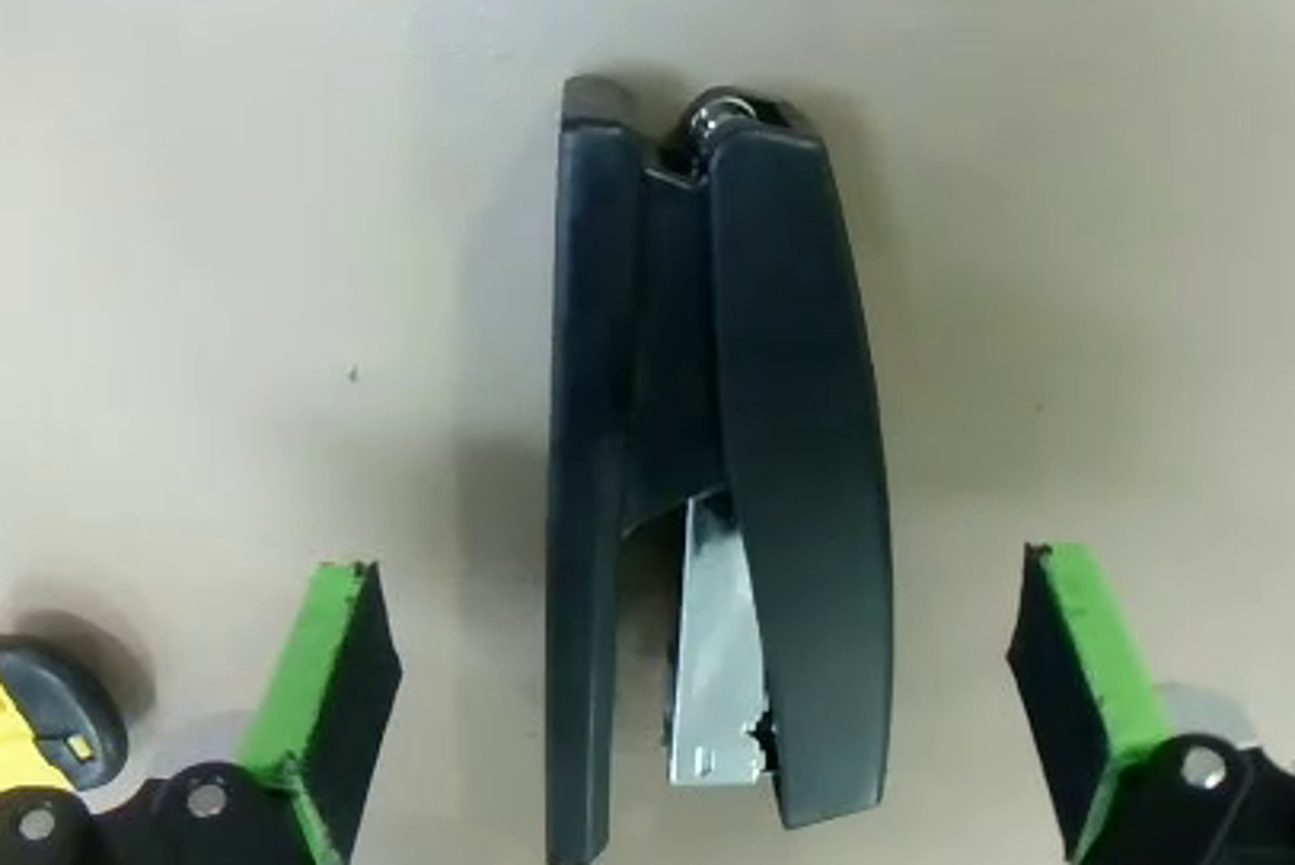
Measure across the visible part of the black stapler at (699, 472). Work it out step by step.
True size ≈ 4.4 cm
Opposite edges: (550, 472), (885, 472)
Apparent size = 885 − 550 = 335 px
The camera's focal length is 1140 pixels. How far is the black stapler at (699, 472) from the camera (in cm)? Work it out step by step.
Distance = focal length × true size / apparent size = 1140 × 4.4 / 335 = 15.0 cm
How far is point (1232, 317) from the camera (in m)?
0.17
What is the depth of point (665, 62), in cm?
15.8
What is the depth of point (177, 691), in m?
0.20
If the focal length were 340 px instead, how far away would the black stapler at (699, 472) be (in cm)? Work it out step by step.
Distance = focal length × true size / apparent size = 340 × 4.4 / 335 = 4.5 cm
